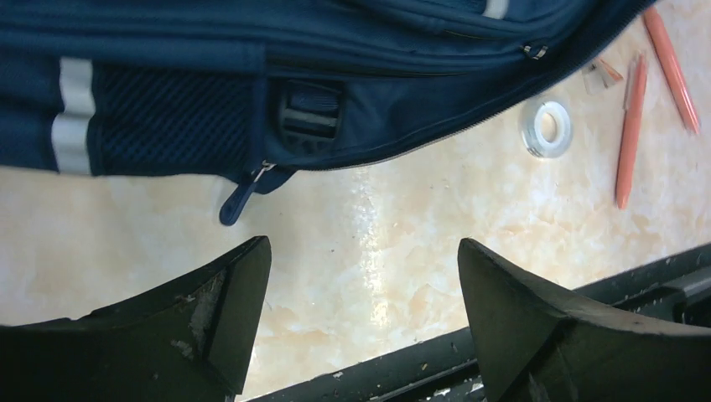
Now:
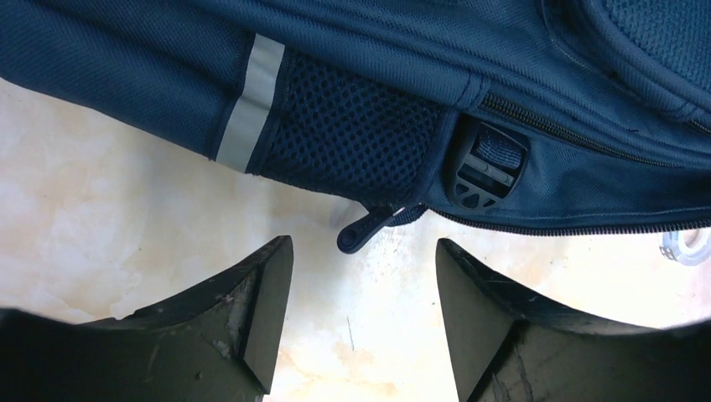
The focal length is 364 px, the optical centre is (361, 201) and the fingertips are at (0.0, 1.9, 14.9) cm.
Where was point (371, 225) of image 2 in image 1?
[240, 196]
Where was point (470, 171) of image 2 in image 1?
[294, 122]
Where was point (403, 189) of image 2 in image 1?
[237, 153]
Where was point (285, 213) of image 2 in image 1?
[167, 208]
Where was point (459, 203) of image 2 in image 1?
[300, 153]
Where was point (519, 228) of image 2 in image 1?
[365, 160]
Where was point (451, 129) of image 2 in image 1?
[264, 92]
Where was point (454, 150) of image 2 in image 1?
[274, 109]
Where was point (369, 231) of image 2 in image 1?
[239, 201]
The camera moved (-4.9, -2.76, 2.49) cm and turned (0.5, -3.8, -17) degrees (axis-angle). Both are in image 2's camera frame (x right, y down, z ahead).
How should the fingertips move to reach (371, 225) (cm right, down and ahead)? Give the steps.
In image 1: (240, 196)
Lens distortion: small
Corrected for the turn = (240, 196) rotated by (-0.5, 3.8, 17) degrees = (272, 168)
Parallax in x = 272 − 371 = -99 px
Pixels from centre = 272 − 361 = -89 px
Depth = (focal length × move right − pixels from centre × move ahead) / parallax = (364 × (-4.9) − (-89) × 2.49) / (-99) = (-1783.6 − (-221.61)) / (-99) = -1561.99 / (-99) = 15.8 cm
Right of the camera = (x − centre x) × depth / focal length = (371 − 361) × 15.8 / 364 = 0.4 cm
Down from the camera = (y − centre y) × depth / focal length = (225 − 201) × 15.8 / 364 = 1.0 cm
From the fingertips = (right, down, depth) − fingertips = (0.4, 1.0, 15.8) − (0.0, 1.9, 14.9) = (0.4, -0.9, 0.9) cm
Between the fingers? maybe
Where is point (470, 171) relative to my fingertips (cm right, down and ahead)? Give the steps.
In image 1: (294, 122)
Lens distortion: small
Corrected for the turn = (294, 122) rotated by (-0.5, 3.8, 17) degrees = (344, 113)
Parallax in x = 344 − 470 = -126 px
Pixels from centre = 344 − 361 = -17 px
Depth = (focal length × move right − pixels from centre × move ahead) / parallax = (364 × (-4.9) − (-17) × 2.49) / (-126) = (-1783.6 − (-42.33)) / (-126) = -1741.27 / (-126) = 13.8 cm
Right of the camera = (x − centre x) × depth / focal length = (470 − 361) × 13.8 / 364 = 4.1 cm
Down from the camera = (y − centre y) × depth / focal length = (171 − 201) × 13.8 / 364 = -1.1 cm
From the fingertips = (right, down, depth) − fingertips = (4.1, -1.1, 13.8) − (0.0, 1.9, 14.9) = (4.1, -3.0, -1.1) cm
Between the fingers? no
